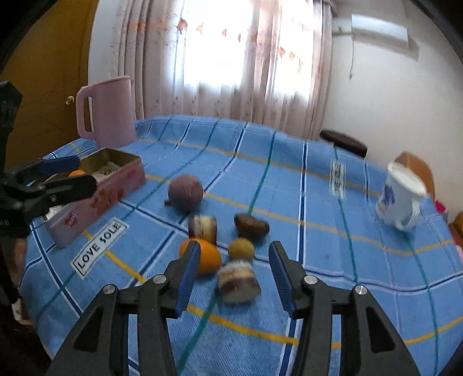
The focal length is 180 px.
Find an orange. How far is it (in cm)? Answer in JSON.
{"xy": [211, 259], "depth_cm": 15.5}
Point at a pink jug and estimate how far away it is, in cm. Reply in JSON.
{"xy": [113, 108], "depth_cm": 36.6}
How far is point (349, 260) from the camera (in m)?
0.18
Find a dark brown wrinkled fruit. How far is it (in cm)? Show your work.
Location: (251, 227)
Endpoints: (234, 222), (269, 231)
Apparent size = sqrt((269 - 234)**2 + (231 - 222)**2) = 36 px
Actual size ~ 4.0 cm
Depth = focal length * actual size / apparent size = 180 * 4.0 / 36 = 20.0 cm
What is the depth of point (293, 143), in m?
0.37
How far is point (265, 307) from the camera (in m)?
0.14
